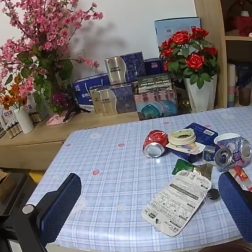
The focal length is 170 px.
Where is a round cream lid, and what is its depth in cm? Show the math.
Pixel: (182, 137)
Edge pixels: (168, 140), (195, 135)
Apparent size = √((195 − 168)² + (140 − 135)²) = 27 px
Physical size ≈ 8.4 cm
Distance from the camera = focal length × physical size ÷ apparent size = 170 × 8.4 ÷ 27 = 52.9 cm
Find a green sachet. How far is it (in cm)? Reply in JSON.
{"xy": [182, 166], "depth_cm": 47.2}
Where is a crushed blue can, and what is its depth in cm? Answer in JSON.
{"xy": [231, 153], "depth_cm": 42.6}
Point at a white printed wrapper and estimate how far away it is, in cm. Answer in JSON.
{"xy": [176, 203], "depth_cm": 36.8}
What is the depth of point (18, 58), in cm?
72.0
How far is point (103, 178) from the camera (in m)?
0.501
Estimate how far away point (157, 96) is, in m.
0.779
